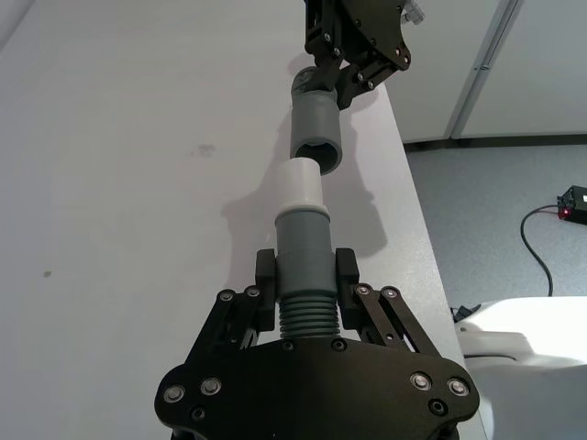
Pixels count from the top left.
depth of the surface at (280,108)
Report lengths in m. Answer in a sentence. The camera sees the surface at (280,108) at a depth of 0.423 metres.
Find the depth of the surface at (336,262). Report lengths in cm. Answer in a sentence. From the viewpoint of this photo, the surface at (336,262) is 17.2 centimetres away.
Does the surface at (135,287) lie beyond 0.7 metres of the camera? no
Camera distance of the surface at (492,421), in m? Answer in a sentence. Seen from the camera, the surface at (492,421) lies at a depth of 0.552 metres.
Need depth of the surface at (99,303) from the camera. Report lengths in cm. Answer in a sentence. Relative to the camera, the surface at (99,303) sits at a depth of 26.0 centimetres.
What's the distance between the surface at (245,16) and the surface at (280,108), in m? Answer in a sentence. The 3D distance between the surface at (245,16) and the surface at (280,108) comes to 0.225 metres.
